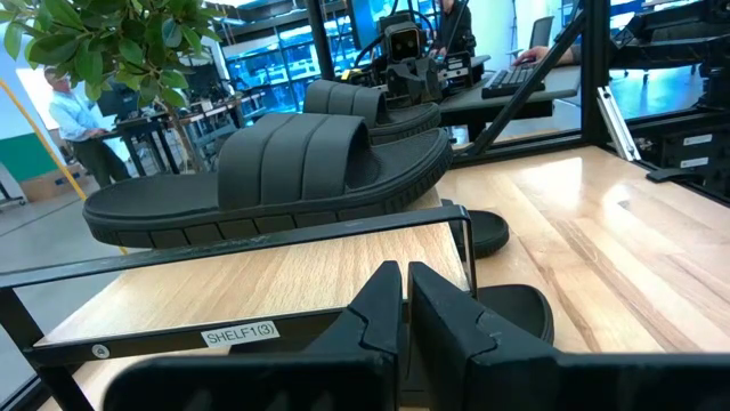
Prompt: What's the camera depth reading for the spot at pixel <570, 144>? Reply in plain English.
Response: I'd say 70.3 cm.

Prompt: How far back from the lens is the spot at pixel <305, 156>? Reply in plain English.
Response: Somewhere near 19.2 cm.

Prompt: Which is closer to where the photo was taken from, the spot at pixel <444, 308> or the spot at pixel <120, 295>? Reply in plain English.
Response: The spot at pixel <444, 308> is closer to the camera.

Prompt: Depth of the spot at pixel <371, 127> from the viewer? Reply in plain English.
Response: The depth is 36.3 cm.

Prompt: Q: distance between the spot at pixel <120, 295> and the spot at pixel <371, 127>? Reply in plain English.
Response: 25.3 cm

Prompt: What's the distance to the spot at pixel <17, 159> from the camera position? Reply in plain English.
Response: Around 426.3 cm.

